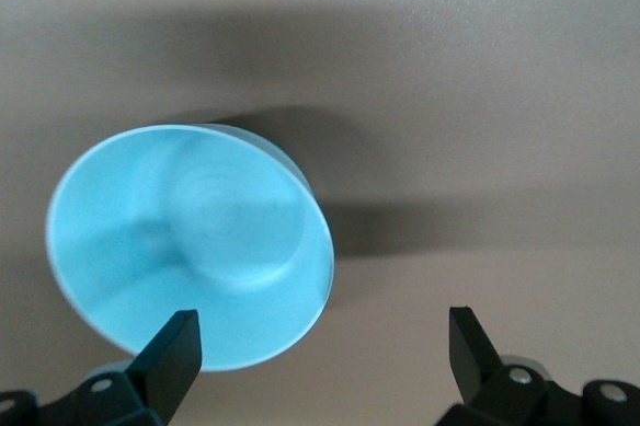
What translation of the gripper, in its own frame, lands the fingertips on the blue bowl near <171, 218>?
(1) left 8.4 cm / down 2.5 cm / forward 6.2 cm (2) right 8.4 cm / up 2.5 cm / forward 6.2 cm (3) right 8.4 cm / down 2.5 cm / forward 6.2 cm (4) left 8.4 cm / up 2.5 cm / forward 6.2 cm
4
